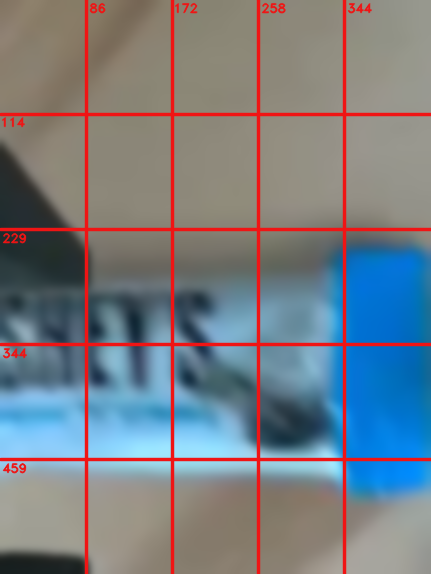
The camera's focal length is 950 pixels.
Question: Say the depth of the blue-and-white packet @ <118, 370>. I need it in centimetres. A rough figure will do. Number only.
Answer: 13

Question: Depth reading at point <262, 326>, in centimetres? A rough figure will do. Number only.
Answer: 13

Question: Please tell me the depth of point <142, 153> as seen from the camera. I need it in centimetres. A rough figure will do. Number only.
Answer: 14

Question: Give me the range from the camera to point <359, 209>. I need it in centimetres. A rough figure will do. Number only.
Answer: 14

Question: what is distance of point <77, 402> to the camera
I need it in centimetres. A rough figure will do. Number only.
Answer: 13

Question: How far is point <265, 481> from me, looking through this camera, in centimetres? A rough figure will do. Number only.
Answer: 14

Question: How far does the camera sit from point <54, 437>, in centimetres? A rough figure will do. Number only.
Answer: 13

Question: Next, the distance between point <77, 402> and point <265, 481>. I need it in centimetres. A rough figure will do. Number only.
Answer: 3

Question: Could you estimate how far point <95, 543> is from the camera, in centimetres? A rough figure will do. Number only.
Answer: 15

